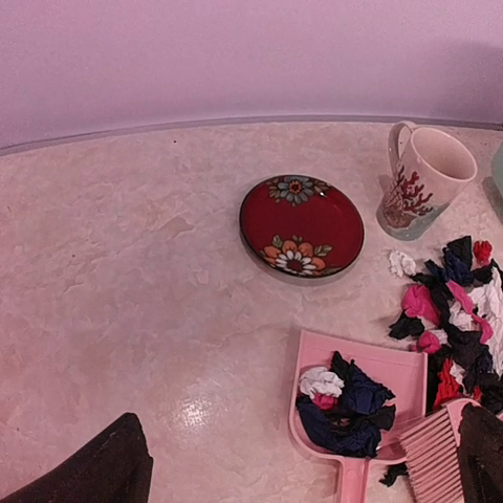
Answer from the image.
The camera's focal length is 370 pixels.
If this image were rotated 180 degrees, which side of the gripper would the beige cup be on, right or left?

Left.

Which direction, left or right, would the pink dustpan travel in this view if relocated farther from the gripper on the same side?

Right.

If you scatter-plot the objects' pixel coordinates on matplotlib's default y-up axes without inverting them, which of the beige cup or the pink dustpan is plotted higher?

The pink dustpan.

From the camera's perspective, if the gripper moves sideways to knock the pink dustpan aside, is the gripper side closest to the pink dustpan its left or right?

Right.

